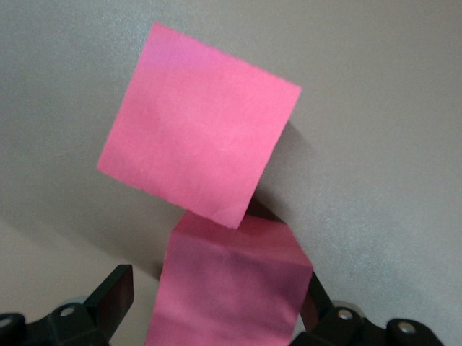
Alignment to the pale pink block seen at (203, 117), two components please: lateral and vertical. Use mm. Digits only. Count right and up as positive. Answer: (-1, 89)
